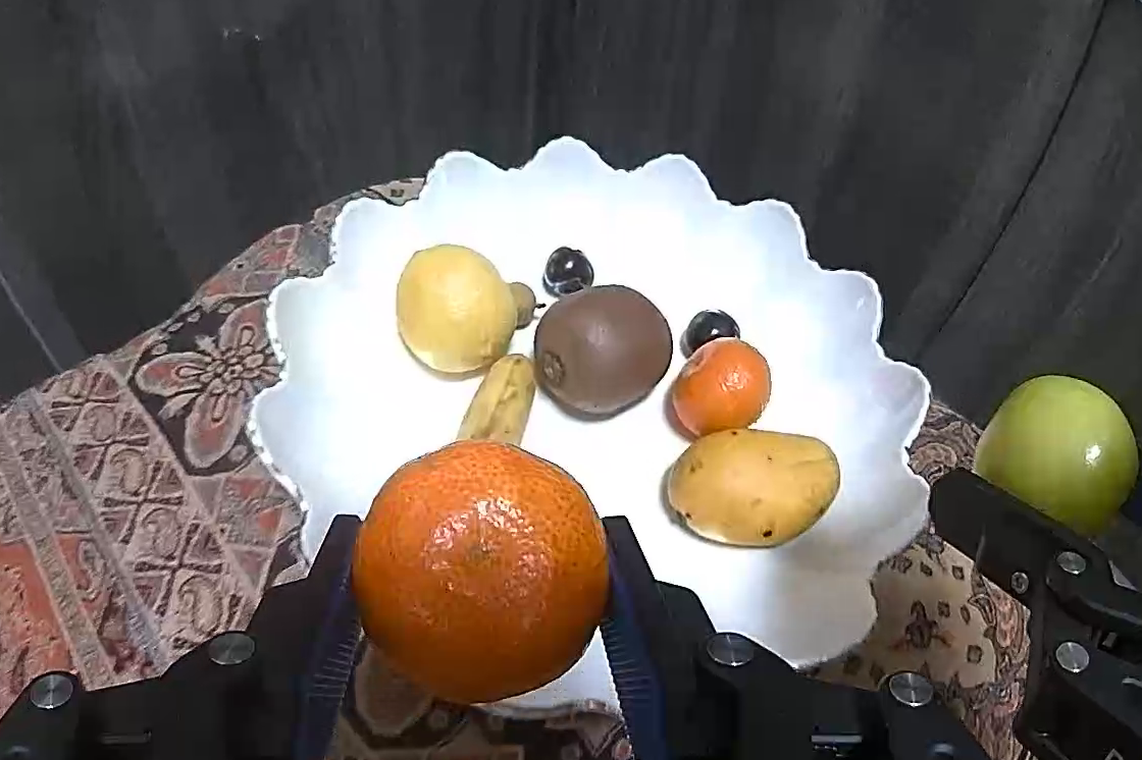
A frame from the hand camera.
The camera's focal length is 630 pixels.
[request] Reading the image from its top edge downward, does the lemon come after the yellow pear-like fruit at [754, 484]?
[reply] no
[request] If the yellow pear-like fruit at [754, 484] swapped spots with whatever lies at the centre of the frame, would the centre item head left or right?
[reply] right
[request] Should a gripper that must stay clear of the lemon avoid moving right from the small mandarin at [721, 384], as seen by the camera?
[reply] no
[request] Someone behind the camera has a finger on the yellow pear-like fruit at [754, 484]. Should I tell them to slide it right or left to reach the lemon?
[reply] left
